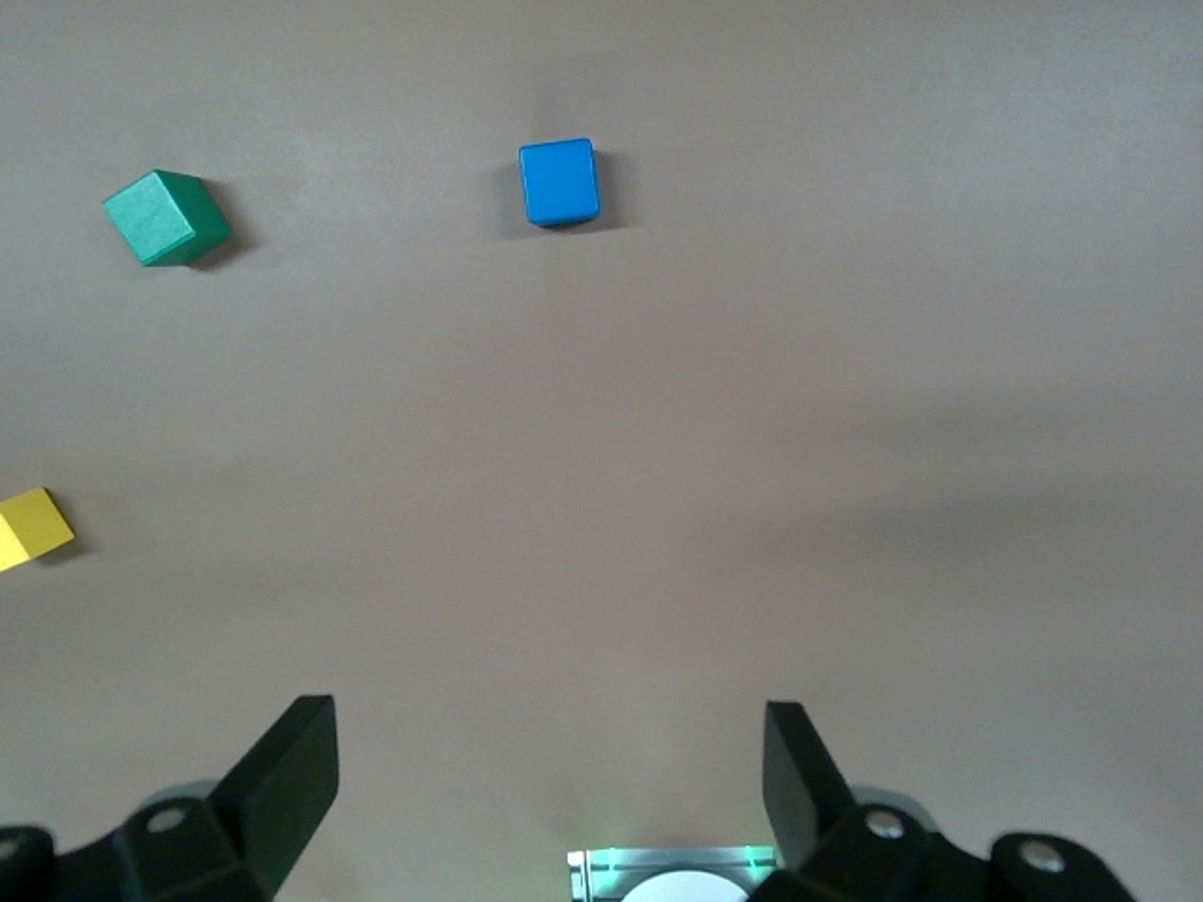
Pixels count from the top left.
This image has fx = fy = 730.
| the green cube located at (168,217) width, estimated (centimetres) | 6.9 |
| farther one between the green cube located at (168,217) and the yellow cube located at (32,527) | yellow cube |
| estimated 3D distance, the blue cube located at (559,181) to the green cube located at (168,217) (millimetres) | 273 |
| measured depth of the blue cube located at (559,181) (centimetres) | 48.1 |
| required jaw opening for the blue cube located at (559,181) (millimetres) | 50 |
